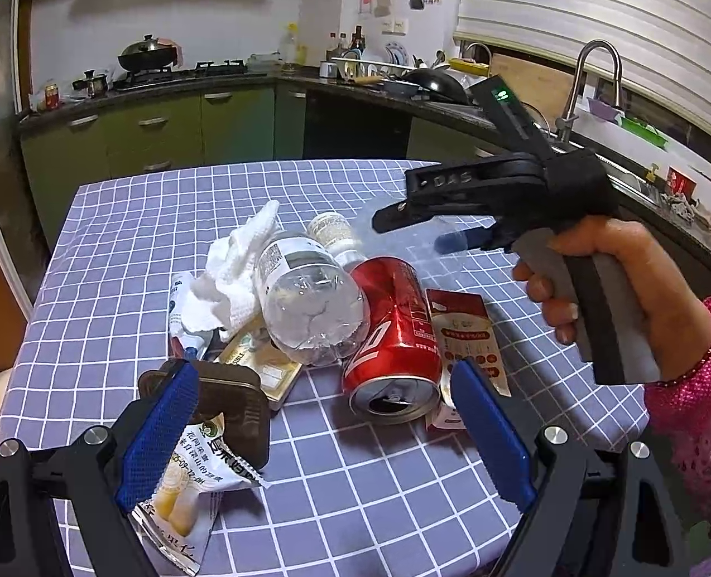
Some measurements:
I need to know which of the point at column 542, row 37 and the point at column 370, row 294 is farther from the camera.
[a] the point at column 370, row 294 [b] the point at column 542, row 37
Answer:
[b]
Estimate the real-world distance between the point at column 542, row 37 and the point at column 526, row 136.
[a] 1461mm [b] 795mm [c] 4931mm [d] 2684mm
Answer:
[a]
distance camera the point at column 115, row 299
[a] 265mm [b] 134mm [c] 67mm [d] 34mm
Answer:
[a]
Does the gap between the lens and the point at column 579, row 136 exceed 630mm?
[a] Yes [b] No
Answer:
[a]
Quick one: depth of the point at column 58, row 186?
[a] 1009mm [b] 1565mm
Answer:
[a]
